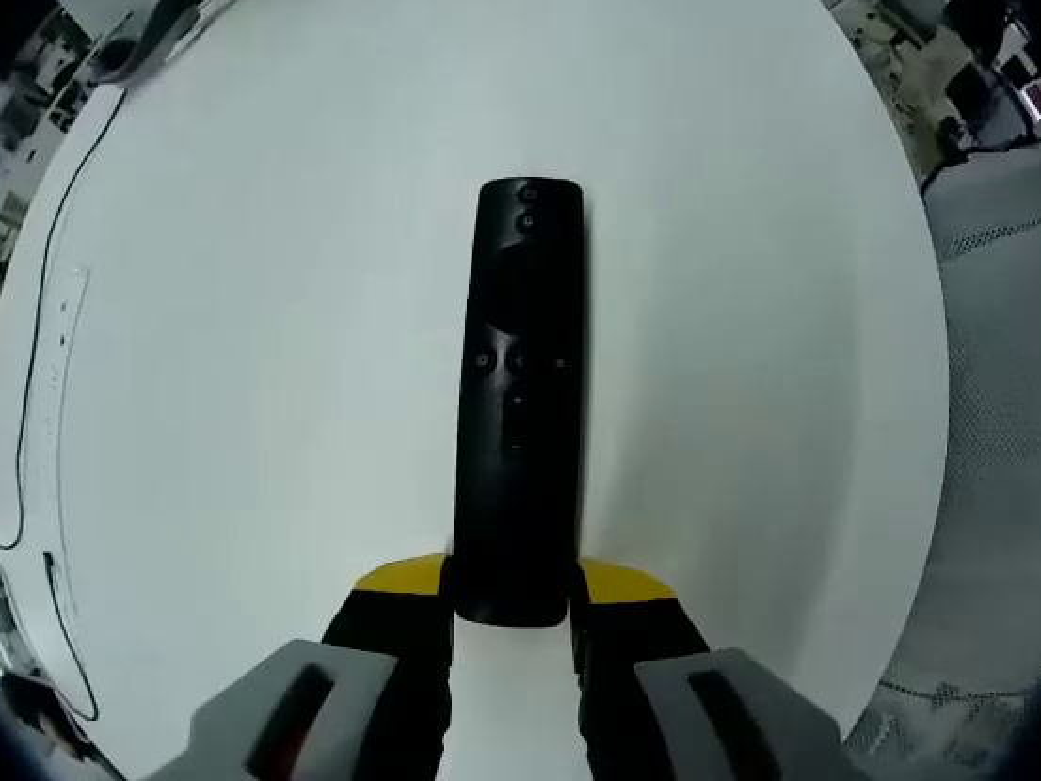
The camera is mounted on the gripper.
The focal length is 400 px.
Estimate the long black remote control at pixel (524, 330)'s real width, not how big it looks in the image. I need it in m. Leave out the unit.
0.034
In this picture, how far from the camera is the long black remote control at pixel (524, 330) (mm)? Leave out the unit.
111
